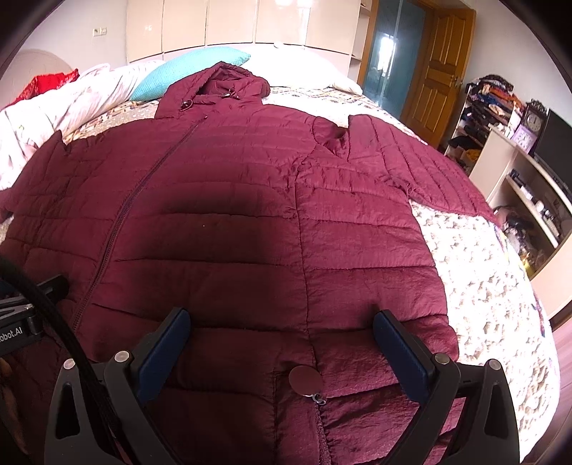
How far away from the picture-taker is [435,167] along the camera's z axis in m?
0.25

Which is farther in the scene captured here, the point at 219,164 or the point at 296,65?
the point at 296,65

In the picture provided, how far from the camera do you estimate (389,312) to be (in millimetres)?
98

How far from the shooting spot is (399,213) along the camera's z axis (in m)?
0.16

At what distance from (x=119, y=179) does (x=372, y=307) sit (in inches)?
10.14

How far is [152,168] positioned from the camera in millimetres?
193

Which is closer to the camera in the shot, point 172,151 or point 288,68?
point 172,151

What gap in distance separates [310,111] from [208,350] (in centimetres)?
49.1

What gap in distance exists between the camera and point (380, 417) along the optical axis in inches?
2.83

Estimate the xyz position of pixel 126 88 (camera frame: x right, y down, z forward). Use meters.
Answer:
(-0.655, -0.663, 0.559)

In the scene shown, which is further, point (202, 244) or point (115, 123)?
point (115, 123)

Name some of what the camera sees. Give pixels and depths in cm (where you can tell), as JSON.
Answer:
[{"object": "white pillow", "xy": [304, 68], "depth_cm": 60.0}, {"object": "bed", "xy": [482, 285]}, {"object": "teal pillow", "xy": [185, 71], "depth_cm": 51.6}]

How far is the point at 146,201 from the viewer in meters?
0.15

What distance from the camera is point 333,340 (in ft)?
0.33

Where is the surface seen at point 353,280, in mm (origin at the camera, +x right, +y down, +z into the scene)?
(41, 20, 122)

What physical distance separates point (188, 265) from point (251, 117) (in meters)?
0.26

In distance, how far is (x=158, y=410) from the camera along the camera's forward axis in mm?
68

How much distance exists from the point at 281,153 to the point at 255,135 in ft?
0.20
